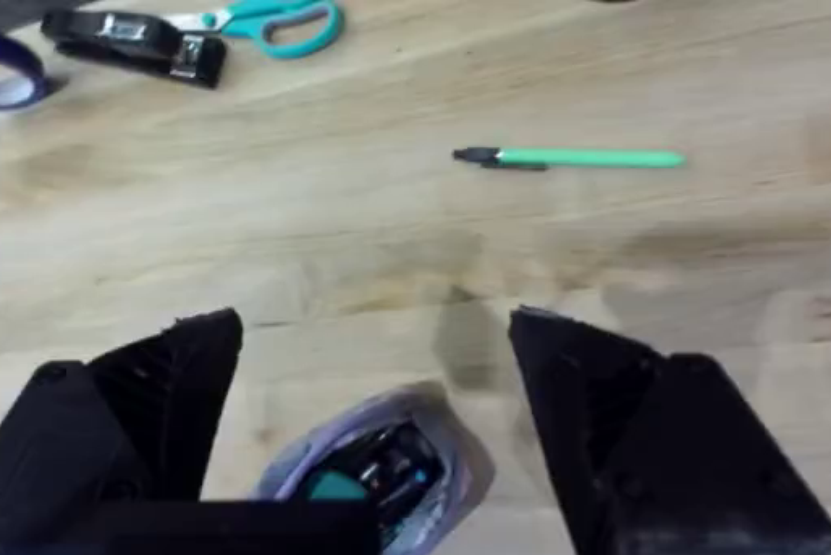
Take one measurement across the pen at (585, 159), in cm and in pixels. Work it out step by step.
True span ≈ 14.5 cm
Opposite edges: (455, 157), (684, 161)
Apparent span = √((684 − 455)² + (161 − 157)²) = 229 px
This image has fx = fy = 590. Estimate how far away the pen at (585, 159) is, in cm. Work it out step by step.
Depth = focal length × true span ÷ apparent span = 590 × 14.5 ÷ 229 = 37.4 cm
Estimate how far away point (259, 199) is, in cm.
47.5
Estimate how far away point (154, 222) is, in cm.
51.0
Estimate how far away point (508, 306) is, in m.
0.40
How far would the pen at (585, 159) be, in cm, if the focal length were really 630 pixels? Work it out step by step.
Depth = focal length × true span ÷ apparent span = 630 × 14.5 ÷ 229 = 39.9 cm
